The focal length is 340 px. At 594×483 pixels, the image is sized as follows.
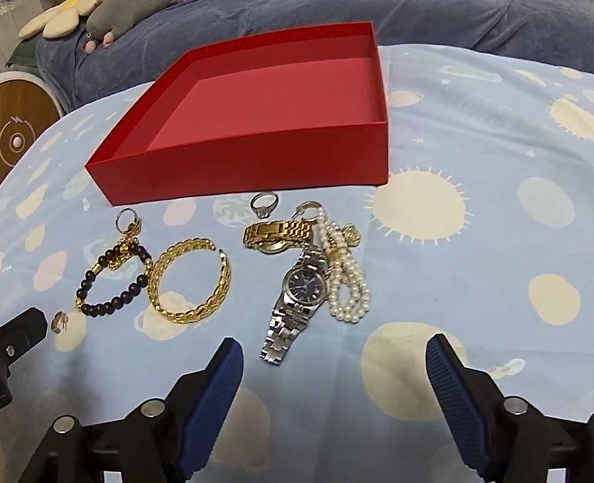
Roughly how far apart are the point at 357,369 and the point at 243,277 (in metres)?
0.087

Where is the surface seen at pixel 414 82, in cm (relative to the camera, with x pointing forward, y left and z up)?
(29.7, -11.5, 16.3)

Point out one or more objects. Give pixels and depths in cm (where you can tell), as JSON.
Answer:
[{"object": "ring", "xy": [264, 204]}, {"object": "gold chain bangle", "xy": [190, 287]}, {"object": "silver watch", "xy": [301, 293], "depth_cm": 17.4}, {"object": "small gold hoop earring", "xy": [58, 321]}, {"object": "empty red box", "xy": [244, 168], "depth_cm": 22.5}, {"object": "gold watch", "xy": [279, 233], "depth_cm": 20.2}]

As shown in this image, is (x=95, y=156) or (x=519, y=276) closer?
(x=519, y=276)

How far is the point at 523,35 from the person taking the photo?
0.579m

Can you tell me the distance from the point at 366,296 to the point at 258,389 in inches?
2.82

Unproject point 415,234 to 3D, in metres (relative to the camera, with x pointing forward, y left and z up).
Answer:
(0.190, -0.070, 0.004)

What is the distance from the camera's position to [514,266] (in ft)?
0.530

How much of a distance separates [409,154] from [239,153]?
0.123 metres

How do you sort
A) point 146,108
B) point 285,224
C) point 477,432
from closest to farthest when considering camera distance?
point 477,432 < point 285,224 < point 146,108

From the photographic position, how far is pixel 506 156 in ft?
0.710

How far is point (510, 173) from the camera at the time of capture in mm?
206

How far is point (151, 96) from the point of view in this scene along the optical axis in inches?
12.53

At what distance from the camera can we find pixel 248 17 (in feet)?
2.451

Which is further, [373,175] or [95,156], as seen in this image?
[95,156]

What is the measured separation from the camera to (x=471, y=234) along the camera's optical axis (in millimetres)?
182

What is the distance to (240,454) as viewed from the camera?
0.435 feet

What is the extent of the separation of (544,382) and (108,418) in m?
0.237
